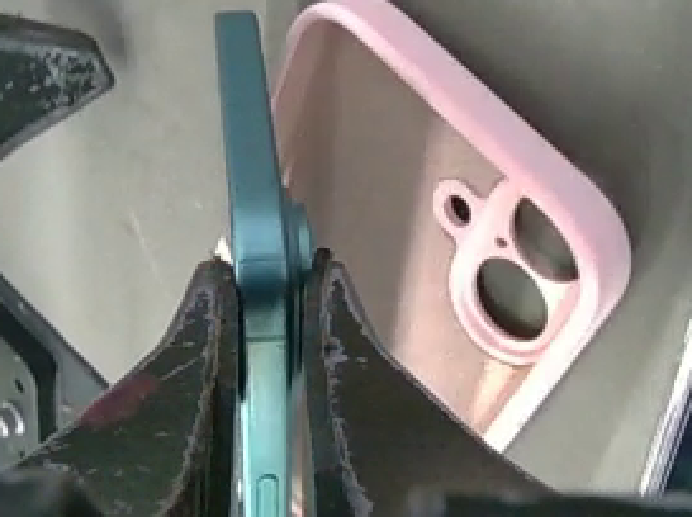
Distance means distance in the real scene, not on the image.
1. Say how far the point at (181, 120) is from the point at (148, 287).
6.5cm
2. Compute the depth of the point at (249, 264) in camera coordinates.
12.9cm
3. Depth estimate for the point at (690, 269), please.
15.9cm
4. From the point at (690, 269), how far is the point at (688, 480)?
3.4cm
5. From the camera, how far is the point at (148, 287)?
28.5cm
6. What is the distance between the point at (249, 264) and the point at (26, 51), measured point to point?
12.1cm
